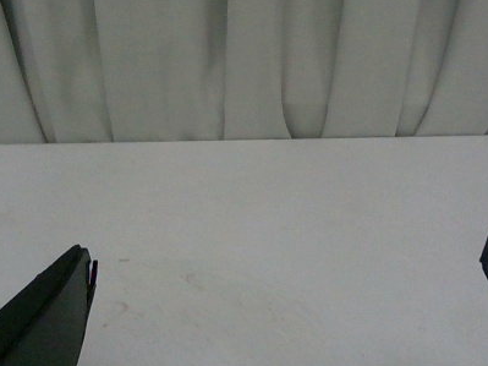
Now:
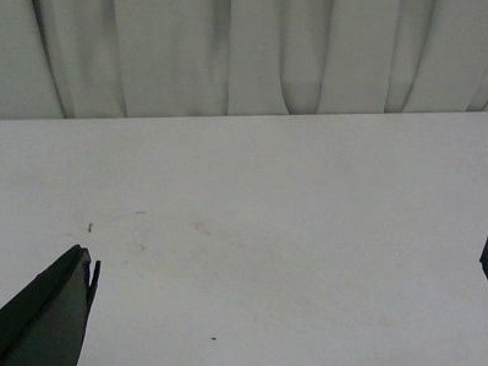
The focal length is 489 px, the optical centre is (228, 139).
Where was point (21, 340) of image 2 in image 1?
on the gripper
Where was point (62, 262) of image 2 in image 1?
on the gripper
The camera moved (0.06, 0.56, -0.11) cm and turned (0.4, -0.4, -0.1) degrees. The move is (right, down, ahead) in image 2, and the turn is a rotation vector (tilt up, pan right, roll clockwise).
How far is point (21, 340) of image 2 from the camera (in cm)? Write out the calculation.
Same point in image 1: it moves with the camera, so can't triangulate
Depth ≈ 7.5 cm
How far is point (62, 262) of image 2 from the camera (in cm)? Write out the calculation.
Same point in image 1: it moves with the camera, so can't triangulate
Depth ≈ 9.2 cm
